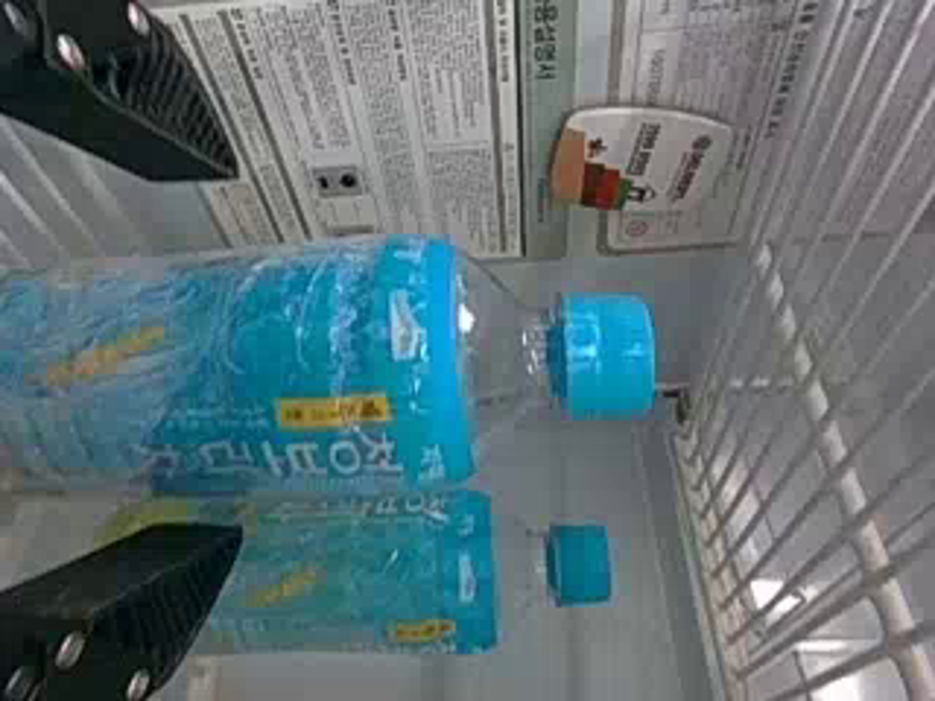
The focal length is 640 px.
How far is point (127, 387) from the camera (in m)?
0.139
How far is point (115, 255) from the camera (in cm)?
27.9
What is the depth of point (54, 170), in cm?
24.3
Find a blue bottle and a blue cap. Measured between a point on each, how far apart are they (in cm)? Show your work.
Blue bottle: at (319, 369), depth ≈ 13.4 cm
Blue cap: at (577, 547), depth ≈ 24.5 cm
Difference across the image ≈ 10.4 cm
Depth difference = 24.5 − 13.4 = 11.1 cm
Total distance = √(difference across the image² + depth difference²) = √(10.4² + 11.1²) = 15.2 cm
